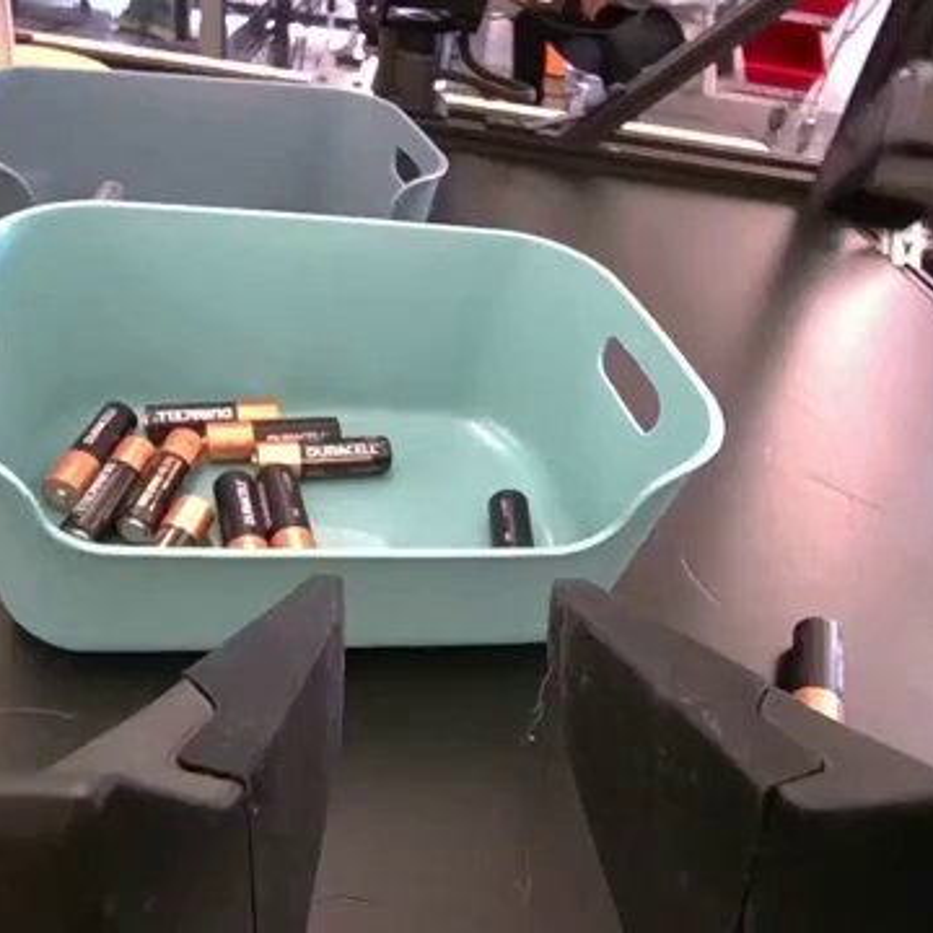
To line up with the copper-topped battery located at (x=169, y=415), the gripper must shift left.
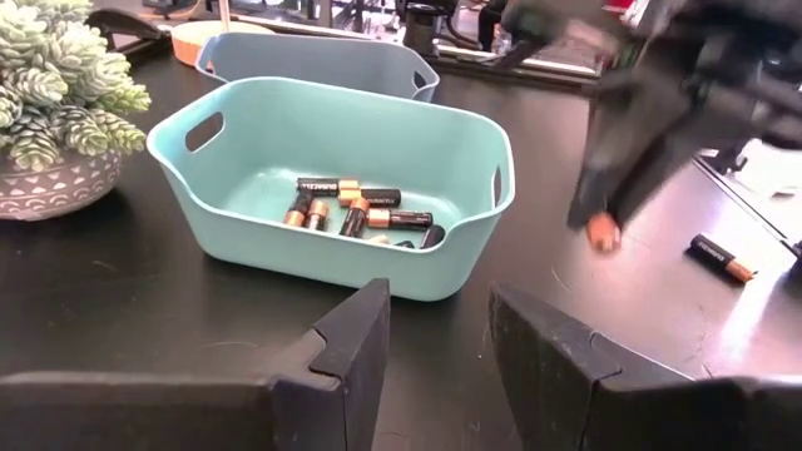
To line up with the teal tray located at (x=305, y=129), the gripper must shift left.
